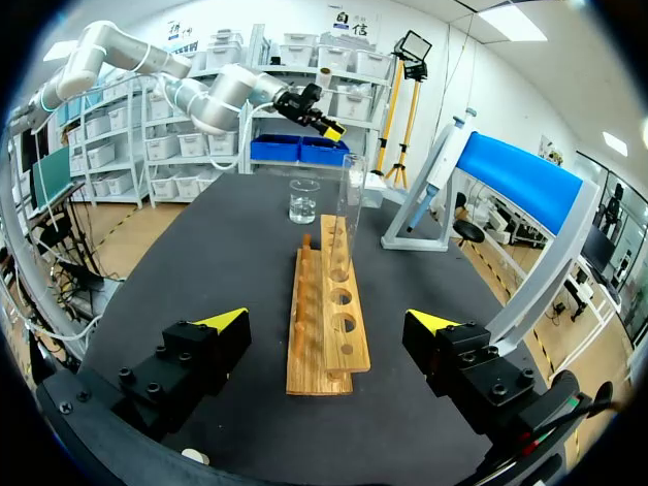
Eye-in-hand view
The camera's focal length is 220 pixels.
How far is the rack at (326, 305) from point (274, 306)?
Somewhere around 12.0 centimetres.

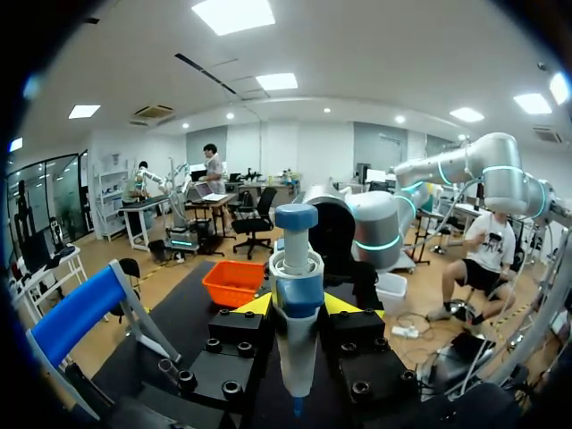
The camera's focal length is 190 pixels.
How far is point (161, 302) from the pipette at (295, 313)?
Somewhere around 65.8 centimetres.

